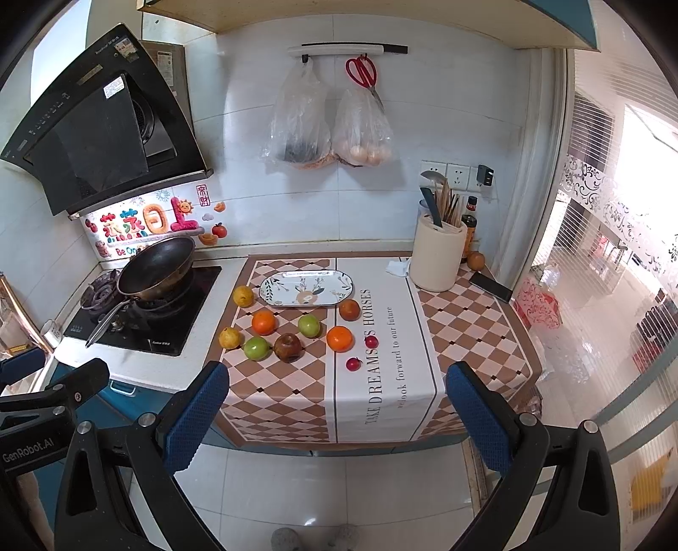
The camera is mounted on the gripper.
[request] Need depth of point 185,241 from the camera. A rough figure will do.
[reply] 80 cm.
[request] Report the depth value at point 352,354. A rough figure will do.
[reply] 63 cm.
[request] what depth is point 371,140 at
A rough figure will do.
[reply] 62 cm.
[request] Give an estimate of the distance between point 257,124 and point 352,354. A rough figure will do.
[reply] 72 cm.
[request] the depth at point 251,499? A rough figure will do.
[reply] 89 cm.
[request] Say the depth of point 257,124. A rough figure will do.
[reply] 66 cm.
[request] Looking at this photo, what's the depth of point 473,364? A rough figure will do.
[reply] 57 cm.
